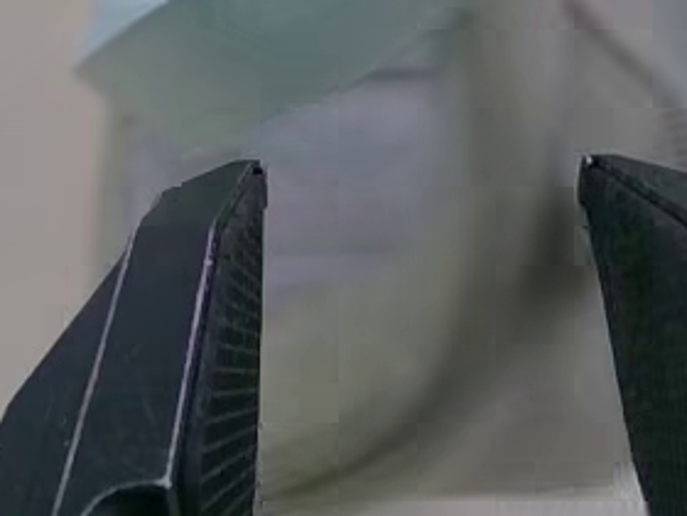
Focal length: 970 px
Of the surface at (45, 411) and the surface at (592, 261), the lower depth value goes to the surface at (45, 411).
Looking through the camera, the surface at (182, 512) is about 61 mm away.
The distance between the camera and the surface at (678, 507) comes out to 78 mm.
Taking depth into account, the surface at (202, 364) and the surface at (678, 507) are 39 mm apart.
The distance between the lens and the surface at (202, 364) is 66 mm.
